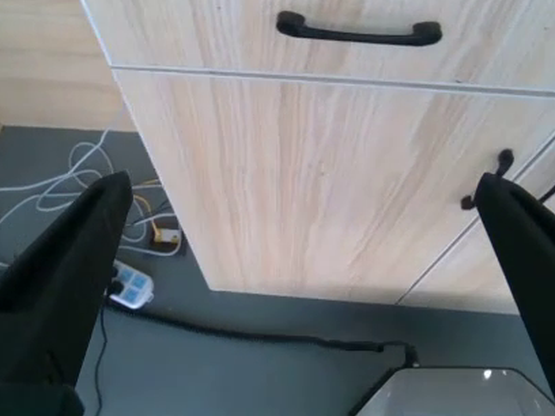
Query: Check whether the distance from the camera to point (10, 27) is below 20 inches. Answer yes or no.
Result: no
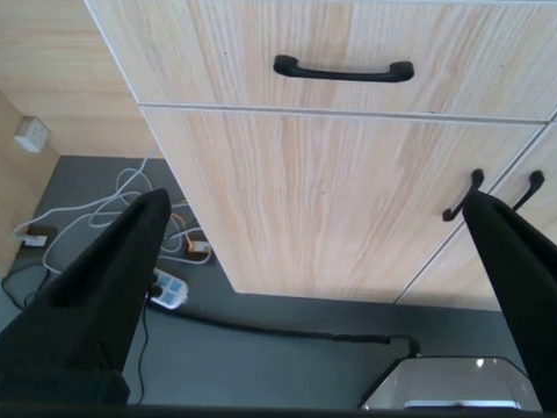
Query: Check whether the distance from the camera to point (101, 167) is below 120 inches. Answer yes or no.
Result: yes
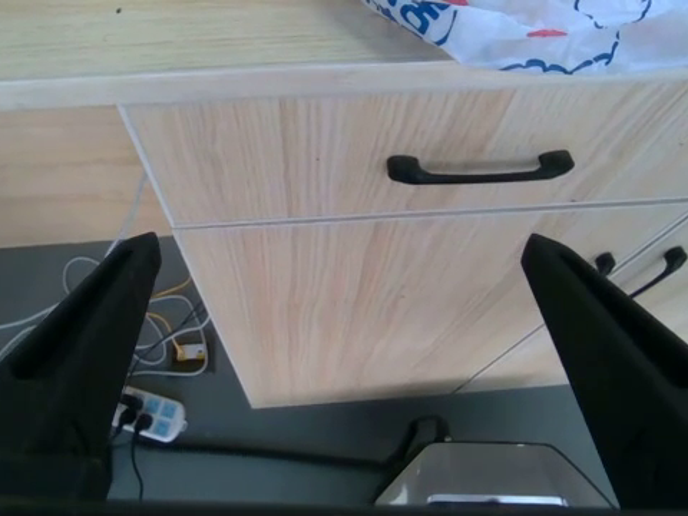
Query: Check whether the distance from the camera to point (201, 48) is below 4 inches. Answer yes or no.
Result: no
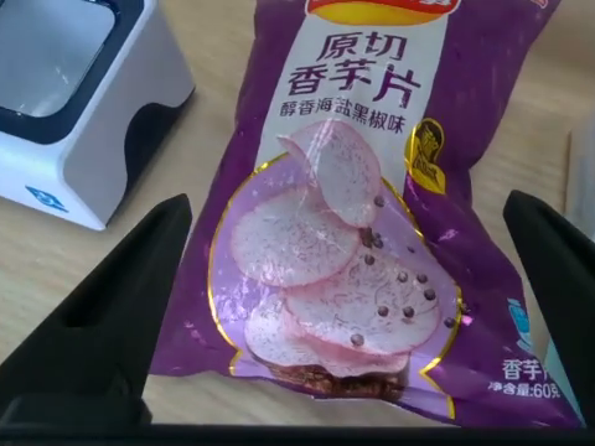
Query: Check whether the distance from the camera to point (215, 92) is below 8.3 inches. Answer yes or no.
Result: no
